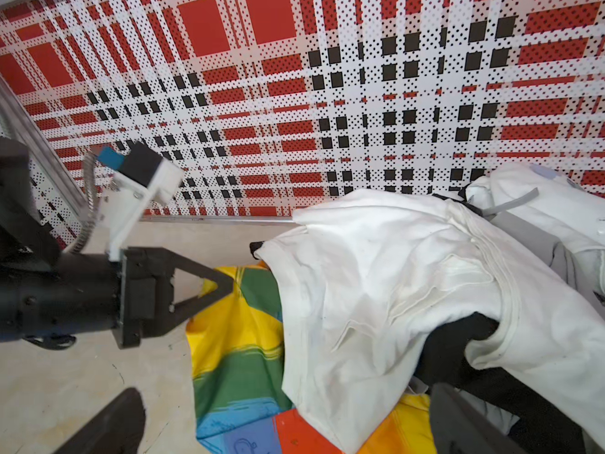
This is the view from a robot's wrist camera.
Prompt: How far sideways must you move the gripper to be aligned with the cloth at column 390, row 264 in millimetres?
Response: Right 111 mm

Prompt: Would a 100 mm advance of the TCP along its approach vector fall short of the cloth at column 390, row 264? (yes/no)
Response: Yes

